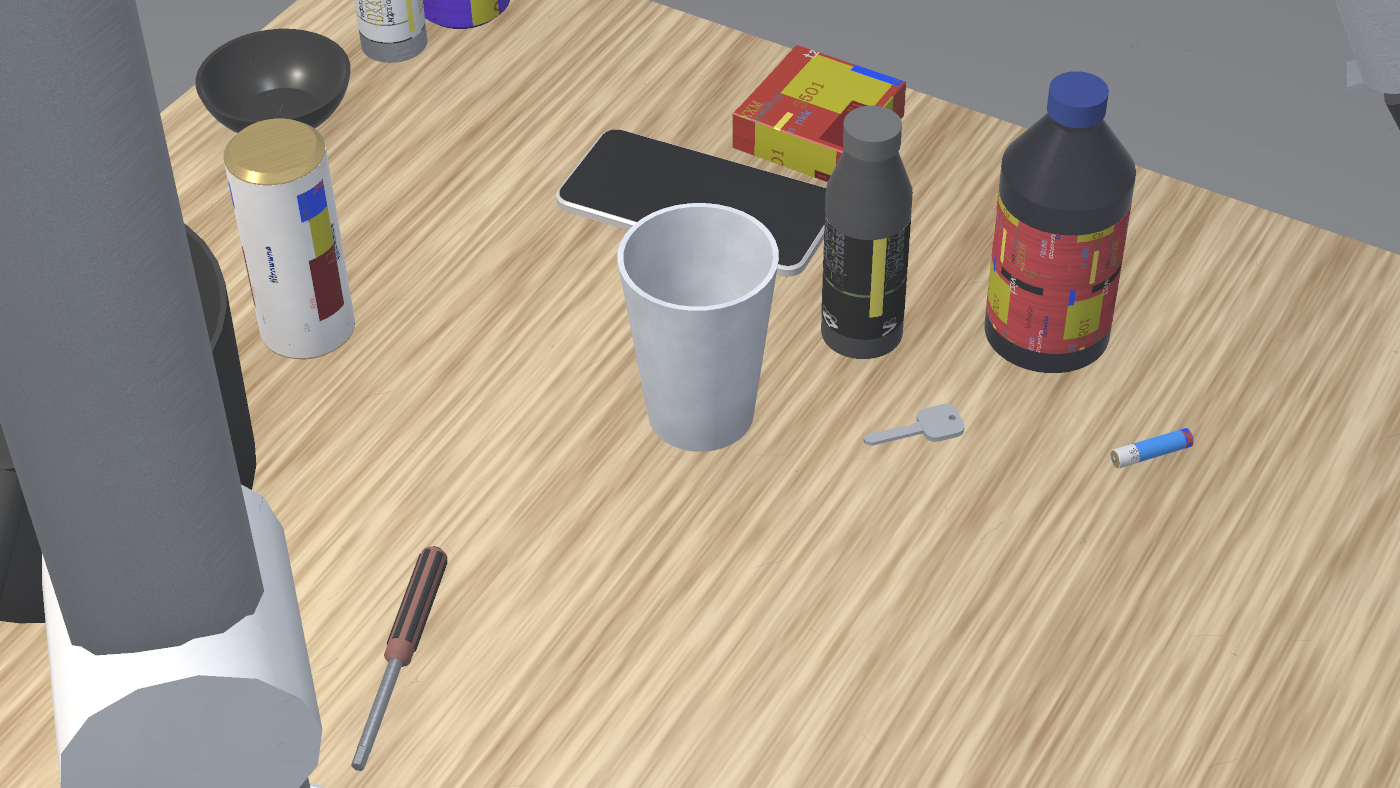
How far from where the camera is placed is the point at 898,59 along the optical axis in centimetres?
289.0

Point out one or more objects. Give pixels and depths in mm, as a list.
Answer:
- bowl (274, 78): 1415 mm
- key (926, 424): 1200 mm

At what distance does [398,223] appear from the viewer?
1.327 meters

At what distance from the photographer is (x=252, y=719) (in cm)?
80.8

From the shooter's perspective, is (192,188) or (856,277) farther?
(192,188)

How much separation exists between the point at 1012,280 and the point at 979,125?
0.702 feet

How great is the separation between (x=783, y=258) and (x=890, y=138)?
161 mm

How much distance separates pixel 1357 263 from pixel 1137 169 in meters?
0.144

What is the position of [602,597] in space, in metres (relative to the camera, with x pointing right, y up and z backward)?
(-0.049, -0.102, -1.124)

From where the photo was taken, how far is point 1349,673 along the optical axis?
108.4 centimetres

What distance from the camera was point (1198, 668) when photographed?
108.7cm

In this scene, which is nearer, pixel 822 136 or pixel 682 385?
pixel 682 385

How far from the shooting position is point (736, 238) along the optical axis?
1.164 metres

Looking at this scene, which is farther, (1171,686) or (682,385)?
(682,385)

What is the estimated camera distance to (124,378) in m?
0.702

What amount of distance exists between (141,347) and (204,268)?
46.4cm

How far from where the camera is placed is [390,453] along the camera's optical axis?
3.922 feet

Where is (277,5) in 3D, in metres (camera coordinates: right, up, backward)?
(-0.564, 0.519, -2.992)
